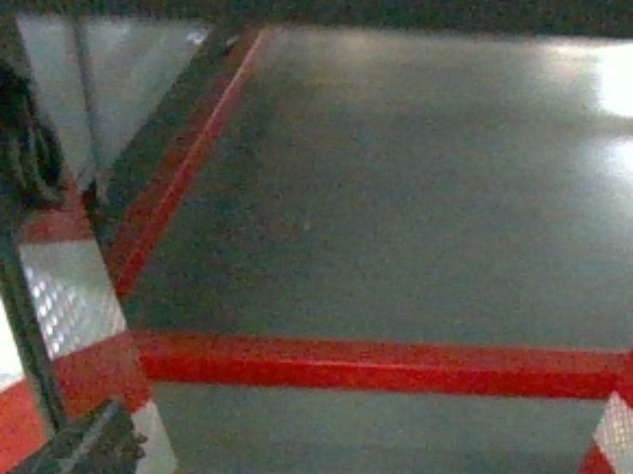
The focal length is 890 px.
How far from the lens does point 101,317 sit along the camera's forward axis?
0.560 m

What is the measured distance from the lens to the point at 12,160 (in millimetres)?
465

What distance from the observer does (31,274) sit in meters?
0.471

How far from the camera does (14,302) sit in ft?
1.532

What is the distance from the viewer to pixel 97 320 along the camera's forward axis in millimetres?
552
